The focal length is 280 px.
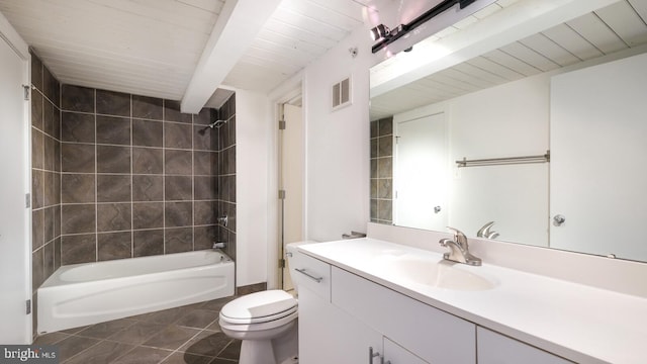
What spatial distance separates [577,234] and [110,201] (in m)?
3.89

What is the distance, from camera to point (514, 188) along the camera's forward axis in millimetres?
1117

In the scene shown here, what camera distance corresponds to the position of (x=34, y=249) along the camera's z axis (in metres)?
2.14

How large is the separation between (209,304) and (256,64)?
7.66 feet

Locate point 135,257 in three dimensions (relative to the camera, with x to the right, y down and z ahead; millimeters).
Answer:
(-2149, 863, 3219)

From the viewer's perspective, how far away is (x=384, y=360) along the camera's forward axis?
3.06 feet

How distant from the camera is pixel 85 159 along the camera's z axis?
3000 mm

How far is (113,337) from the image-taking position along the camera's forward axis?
221cm

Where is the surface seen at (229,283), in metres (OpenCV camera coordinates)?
(-1.00, 1.08, 3.00)

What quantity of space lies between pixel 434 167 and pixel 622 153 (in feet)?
2.23

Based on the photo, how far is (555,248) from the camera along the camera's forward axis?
97cm

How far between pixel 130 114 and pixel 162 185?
2.84 ft

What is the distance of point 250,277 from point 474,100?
2723 millimetres

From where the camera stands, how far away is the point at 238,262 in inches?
118

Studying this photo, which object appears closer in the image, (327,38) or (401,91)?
(401,91)

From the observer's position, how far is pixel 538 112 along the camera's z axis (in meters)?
1.03

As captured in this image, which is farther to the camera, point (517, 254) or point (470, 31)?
point (470, 31)

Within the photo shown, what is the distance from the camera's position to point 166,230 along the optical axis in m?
3.39

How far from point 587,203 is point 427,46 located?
987 millimetres

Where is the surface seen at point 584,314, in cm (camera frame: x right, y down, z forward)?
(64, 33, 69)

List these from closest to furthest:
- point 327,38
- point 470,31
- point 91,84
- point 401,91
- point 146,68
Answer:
point 470,31
point 401,91
point 327,38
point 146,68
point 91,84

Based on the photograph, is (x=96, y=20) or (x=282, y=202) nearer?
(x=96, y=20)

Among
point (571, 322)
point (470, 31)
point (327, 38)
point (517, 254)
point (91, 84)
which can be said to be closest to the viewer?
point (571, 322)
